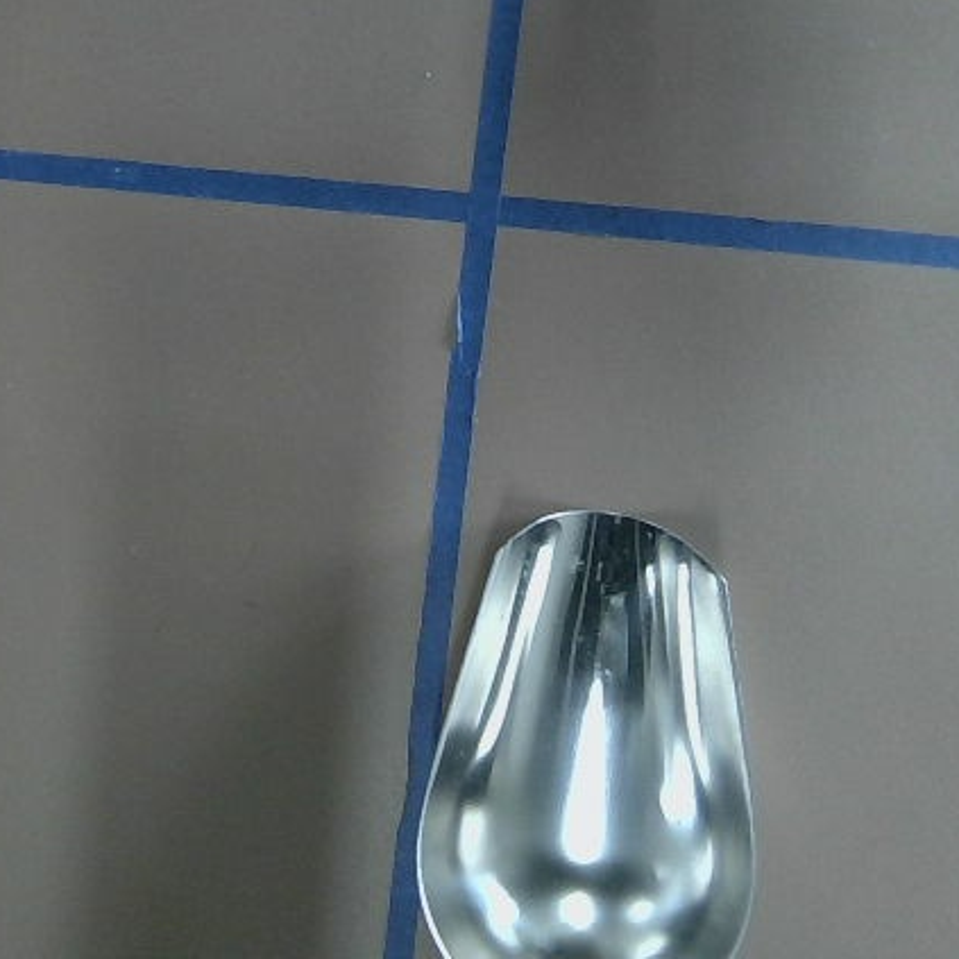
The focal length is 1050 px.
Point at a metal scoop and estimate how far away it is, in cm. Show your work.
Location: (583, 821)
Edge pixels: (443, 735), (740, 735)
Size in pixels = 740 − 443 = 297 px
True size ≈ 9.2 cm
Distance from the camera = focal length × true size / size in pixels = 1050 × 9.2 / 297 = 32.5 cm
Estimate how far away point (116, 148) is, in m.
0.351
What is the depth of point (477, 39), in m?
0.340
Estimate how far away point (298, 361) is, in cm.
34.7
